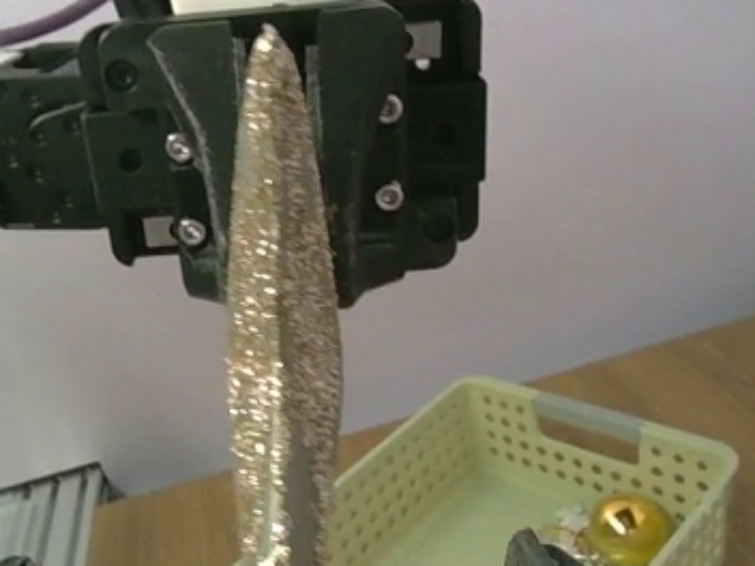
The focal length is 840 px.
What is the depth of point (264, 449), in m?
0.096
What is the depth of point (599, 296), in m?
0.803
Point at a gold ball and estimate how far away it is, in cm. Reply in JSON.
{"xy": [627, 530], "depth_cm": 52.9}
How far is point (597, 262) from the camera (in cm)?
78.8
